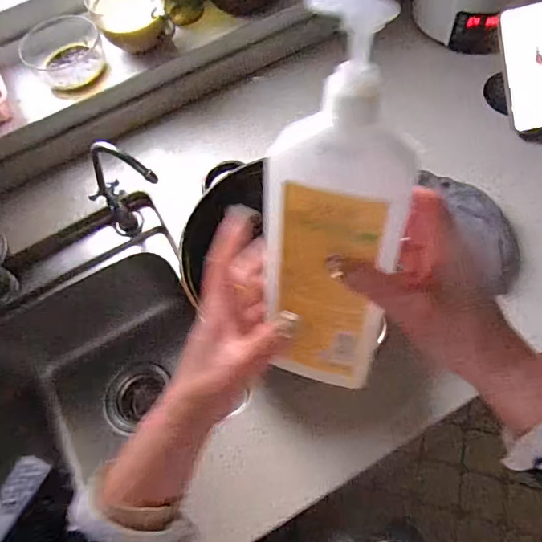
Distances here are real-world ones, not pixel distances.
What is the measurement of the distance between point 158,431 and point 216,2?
0.659 meters

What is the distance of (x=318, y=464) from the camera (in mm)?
510

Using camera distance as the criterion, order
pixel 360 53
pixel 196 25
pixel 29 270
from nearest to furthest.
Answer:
pixel 360 53, pixel 29 270, pixel 196 25

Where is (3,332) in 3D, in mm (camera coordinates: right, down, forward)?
(-374, 86, 668)

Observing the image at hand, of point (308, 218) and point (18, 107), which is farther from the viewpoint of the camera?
point (18, 107)

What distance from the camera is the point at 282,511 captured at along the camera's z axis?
0.500m

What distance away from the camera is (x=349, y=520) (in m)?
0.524

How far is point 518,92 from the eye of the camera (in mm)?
635

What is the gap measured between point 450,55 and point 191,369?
67.1 centimetres

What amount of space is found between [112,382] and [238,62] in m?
0.580

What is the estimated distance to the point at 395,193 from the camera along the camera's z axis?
0.261 meters

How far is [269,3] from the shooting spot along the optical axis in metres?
0.740

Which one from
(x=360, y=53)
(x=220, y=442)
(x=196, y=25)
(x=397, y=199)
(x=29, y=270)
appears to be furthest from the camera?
(x=196, y=25)

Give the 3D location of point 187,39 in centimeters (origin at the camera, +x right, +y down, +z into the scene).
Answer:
(-13.3, -37.0, 74.1)

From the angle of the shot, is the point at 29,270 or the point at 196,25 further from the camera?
the point at 196,25

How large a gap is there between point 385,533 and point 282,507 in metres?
0.115

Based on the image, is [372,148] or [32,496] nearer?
[372,148]

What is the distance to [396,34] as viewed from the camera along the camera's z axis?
77.0 cm

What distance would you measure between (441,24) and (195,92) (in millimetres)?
418

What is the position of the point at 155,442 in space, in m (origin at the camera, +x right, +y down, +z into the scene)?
(-0.078, 0.116, 0.321)

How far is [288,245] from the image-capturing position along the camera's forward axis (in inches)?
11.78

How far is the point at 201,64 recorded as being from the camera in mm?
779

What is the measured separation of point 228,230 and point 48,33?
51.3cm
